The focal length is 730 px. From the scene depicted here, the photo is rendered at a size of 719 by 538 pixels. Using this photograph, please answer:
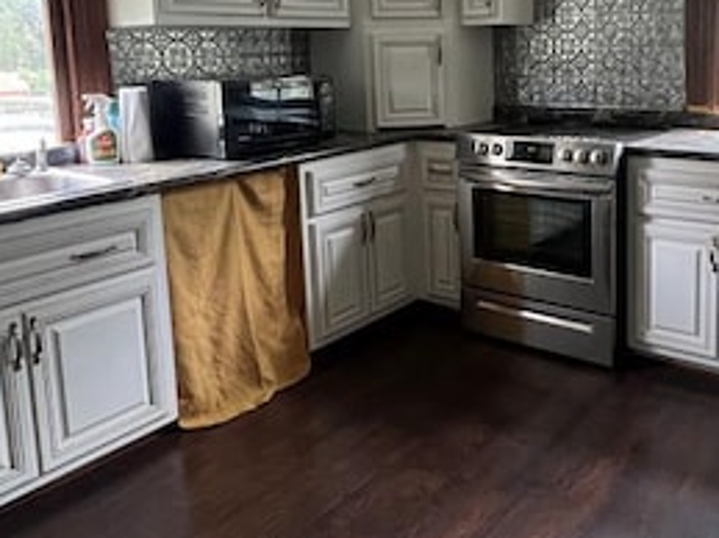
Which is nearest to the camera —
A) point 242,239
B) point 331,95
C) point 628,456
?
point 628,456

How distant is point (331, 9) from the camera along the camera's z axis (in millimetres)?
3191

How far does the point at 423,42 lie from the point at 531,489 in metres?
2.02

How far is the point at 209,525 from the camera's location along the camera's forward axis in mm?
2252

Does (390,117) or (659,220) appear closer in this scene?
(659,220)

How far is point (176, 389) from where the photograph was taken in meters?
2.70

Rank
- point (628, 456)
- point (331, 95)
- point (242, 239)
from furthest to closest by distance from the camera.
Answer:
point (331, 95)
point (242, 239)
point (628, 456)

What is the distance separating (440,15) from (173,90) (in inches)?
49.1

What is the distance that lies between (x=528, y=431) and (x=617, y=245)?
0.77m

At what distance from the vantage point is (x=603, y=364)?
2846 millimetres

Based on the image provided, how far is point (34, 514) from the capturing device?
242 cm

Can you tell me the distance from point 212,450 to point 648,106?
2.24 metres

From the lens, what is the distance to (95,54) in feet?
9.37

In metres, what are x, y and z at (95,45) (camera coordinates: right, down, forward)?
(-0.97, -0.87, 2.85)

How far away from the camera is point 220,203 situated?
266cm

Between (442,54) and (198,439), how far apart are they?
6.21 feet

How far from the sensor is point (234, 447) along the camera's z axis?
8.62 ft

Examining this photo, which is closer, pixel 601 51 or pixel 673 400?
pixel 673 400

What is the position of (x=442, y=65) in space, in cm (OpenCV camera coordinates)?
(41, -98, 331)

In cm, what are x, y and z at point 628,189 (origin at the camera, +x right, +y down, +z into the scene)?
(106, -31, 267)

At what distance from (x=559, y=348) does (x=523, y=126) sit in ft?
3.53

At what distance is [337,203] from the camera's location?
120 inches

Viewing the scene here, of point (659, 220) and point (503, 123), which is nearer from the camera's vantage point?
point (659, 220)
